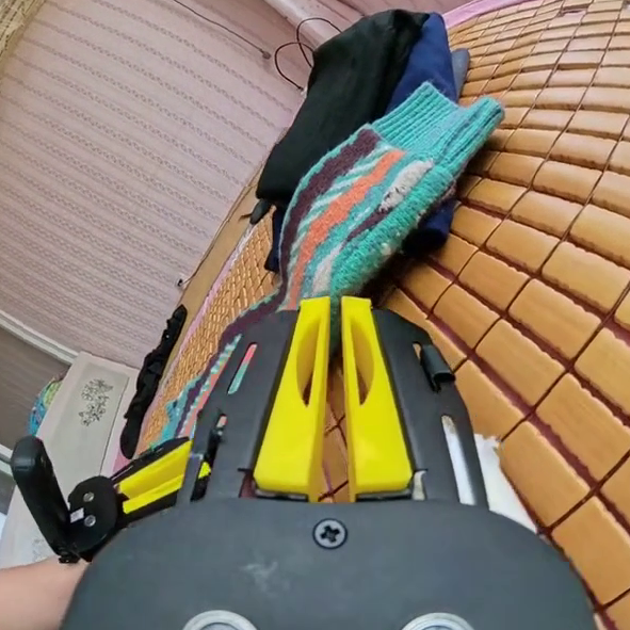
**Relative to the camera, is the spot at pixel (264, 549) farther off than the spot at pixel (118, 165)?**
no

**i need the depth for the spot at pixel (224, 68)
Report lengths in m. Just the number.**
1.23

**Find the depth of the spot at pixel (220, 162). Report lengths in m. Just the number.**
1.48

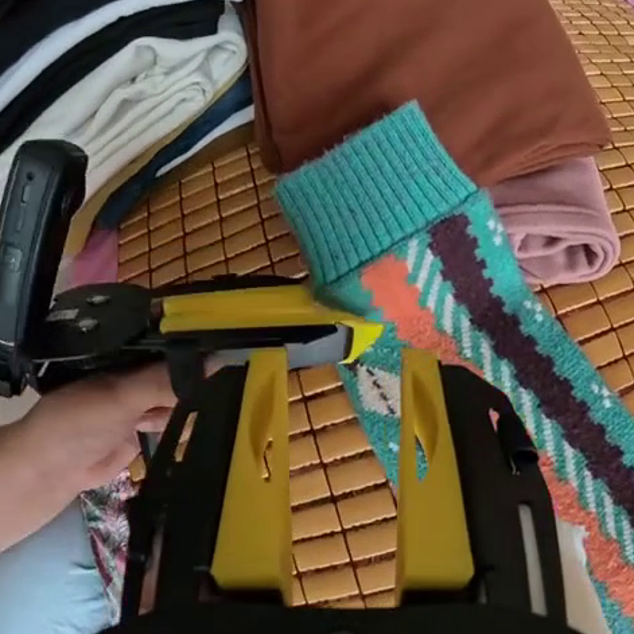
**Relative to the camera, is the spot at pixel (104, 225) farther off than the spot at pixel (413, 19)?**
yes

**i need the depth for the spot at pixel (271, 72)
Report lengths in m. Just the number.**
0.23

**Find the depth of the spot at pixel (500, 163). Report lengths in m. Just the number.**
0.21

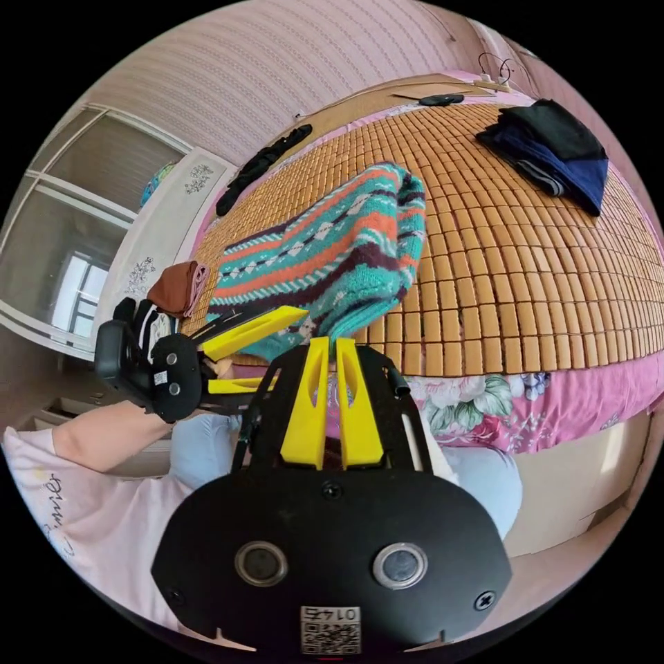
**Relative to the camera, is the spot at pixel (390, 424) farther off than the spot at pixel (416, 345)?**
no

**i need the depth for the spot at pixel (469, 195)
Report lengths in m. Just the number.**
0.20

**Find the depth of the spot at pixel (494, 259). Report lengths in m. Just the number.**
0.18

